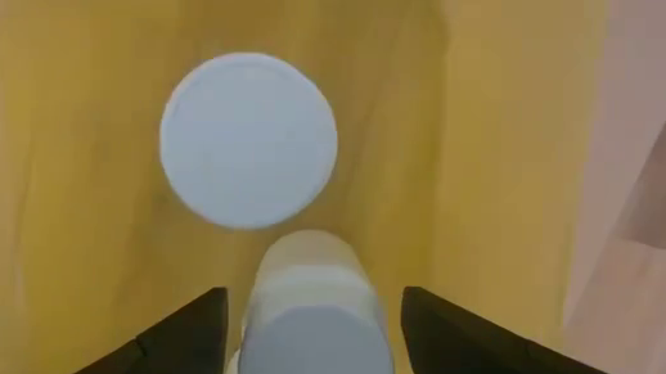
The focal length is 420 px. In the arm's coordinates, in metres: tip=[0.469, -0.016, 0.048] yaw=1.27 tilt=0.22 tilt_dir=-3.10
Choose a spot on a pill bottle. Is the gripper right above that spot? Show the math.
Pill bottle: at (313, 347)
Where the gripper would land: (318, 301)
Offset right in the picture ≈ -0.001 m
Offset up in the picture ≈ -0.004 m
Picture right, in the arm's axes = (cos(yaw), sin(yaw)) = (cos(1.27), sin(1.27)) = (0.296, 0.955)
Picture up, in the arm's axes = (-sin(yaw), cos(yaw)) = (-0.955, 0.296)
Move = offset right · picture right + offset up · picture up = -0.001 · (0.296, 0.955) + (-0.004) · (-0.955, 0.296) = (0.004, -0.002) m
Target = tip + move = (0.469, -0.016) + (0.004, -0.002) = (0.473, -0.018) m
Length of the move = √(0.004² + (-0.002)²) = 0.004 m
Lined up (within 0.02 m)? 0.004 < 0.02, so yes
